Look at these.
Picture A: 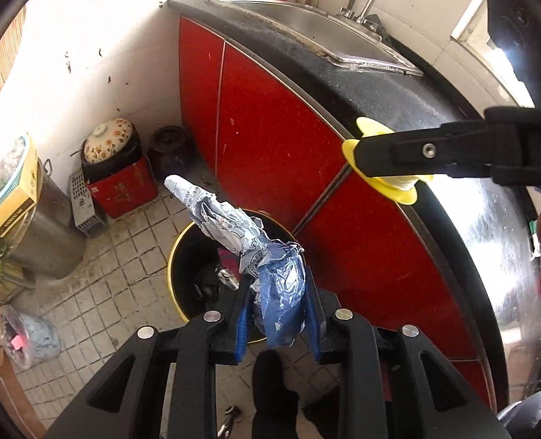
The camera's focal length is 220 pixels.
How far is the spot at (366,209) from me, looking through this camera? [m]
0.284
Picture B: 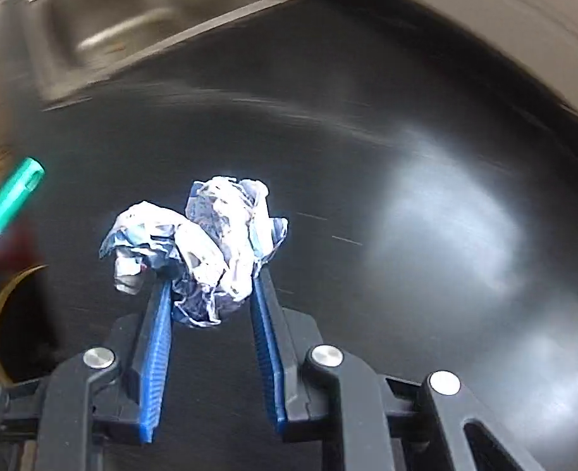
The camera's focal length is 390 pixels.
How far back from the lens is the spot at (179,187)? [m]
0.336
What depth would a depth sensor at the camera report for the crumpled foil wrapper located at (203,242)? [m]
0.121
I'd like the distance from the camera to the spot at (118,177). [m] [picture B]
0.343
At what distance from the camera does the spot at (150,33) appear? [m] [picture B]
0.743
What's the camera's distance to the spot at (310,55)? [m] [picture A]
0.233
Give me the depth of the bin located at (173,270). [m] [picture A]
0.344
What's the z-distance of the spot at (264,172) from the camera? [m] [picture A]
0.495
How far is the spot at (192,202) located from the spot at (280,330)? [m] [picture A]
0.089
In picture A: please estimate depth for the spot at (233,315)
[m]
0.079
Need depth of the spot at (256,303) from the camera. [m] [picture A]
0.098
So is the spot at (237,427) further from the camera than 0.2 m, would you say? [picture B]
yes
